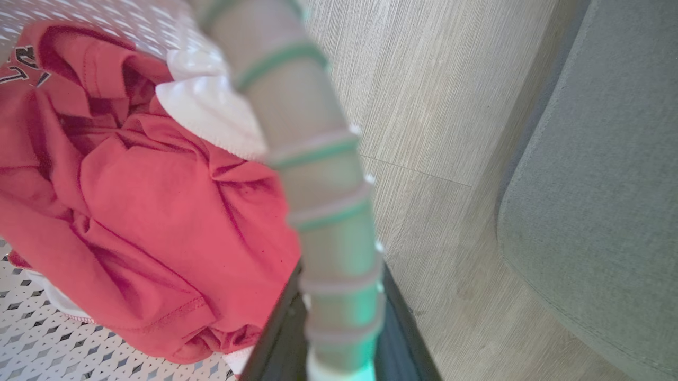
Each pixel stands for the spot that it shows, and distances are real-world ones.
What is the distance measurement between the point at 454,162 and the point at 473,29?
0.570 feet

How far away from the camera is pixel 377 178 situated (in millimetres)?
384

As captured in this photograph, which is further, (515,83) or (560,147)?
(515,83)

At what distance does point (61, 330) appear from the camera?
24.1 centimetres

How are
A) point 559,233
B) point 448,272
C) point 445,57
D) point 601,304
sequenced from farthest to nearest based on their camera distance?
point 448,272
point 445,57
point 559,233
point 601,304

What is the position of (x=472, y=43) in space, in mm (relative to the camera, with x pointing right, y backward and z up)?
(175, -335, 191)

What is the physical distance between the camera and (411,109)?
1.171 feet

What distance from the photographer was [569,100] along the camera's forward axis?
0.803 feet

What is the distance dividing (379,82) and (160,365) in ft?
1.376

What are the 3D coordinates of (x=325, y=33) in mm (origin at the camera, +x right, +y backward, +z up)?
(-16, -339, 204)

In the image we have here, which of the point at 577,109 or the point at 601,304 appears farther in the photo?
the point at 577,109

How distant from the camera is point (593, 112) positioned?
215mm

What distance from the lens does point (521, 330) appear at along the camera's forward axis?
429 millimetres

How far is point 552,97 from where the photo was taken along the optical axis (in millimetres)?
266

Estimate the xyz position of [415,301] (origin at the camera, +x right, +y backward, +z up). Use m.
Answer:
(0.129, -0.434, -0.188)

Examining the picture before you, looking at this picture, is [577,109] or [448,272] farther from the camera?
[448,272]

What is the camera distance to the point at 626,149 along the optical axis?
179 mm

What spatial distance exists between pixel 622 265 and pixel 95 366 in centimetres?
45.7

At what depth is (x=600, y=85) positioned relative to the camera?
21.7 centimetres

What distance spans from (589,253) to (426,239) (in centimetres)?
23.1

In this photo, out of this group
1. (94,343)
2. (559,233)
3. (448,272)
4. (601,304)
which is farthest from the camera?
(448,272)

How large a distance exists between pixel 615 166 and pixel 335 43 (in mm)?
312

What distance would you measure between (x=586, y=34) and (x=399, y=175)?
0.250 m
